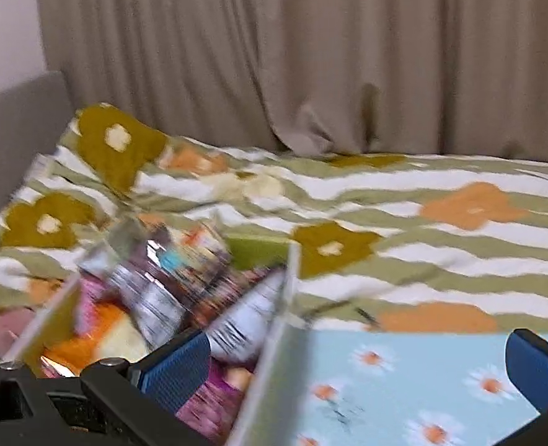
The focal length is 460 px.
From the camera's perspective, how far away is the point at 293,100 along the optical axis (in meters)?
1.48

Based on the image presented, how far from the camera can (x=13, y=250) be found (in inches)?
37.81

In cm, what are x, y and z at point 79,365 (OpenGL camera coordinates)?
(-15.7, -10.9, -33.0)

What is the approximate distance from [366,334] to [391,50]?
1.08m

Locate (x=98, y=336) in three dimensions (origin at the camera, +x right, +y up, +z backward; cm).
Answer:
(-14.6, -9.0, -35.0)

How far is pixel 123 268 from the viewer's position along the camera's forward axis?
0.39 m

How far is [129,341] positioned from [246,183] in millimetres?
964

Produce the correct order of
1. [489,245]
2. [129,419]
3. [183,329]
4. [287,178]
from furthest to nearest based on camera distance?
1. [287,178]
2. [489,245]
3. [183,329]
4. [129,419]

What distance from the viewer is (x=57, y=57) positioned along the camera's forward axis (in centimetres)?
162.1

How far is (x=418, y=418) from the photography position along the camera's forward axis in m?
0.42

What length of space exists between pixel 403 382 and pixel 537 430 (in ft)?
1.45

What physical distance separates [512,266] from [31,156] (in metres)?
1.51

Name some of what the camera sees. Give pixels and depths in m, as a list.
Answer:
- daisy-printed lid (410,383): 0.465 m
- bags (162,277): 0.374 m

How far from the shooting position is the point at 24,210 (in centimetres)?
116.3

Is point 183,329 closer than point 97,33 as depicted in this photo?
Yes

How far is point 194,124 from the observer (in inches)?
67.17

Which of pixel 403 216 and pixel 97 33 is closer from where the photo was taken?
pixel 403 216

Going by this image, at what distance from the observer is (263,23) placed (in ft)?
4.40
